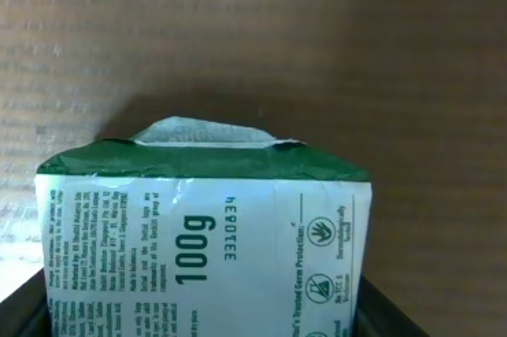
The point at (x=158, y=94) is 0.0 inches above the tabletop.
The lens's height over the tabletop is 3.9 inches.
